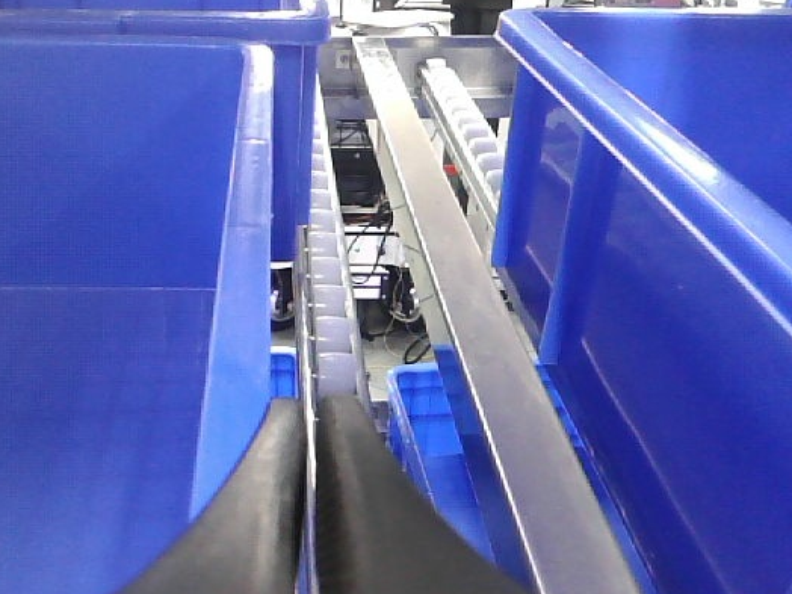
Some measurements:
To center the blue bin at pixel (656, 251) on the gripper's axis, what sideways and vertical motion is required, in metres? Go 0.14 metres to the right and 0.04 metres down.
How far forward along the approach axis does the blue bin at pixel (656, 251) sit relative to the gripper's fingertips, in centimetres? 18 centimetres more.
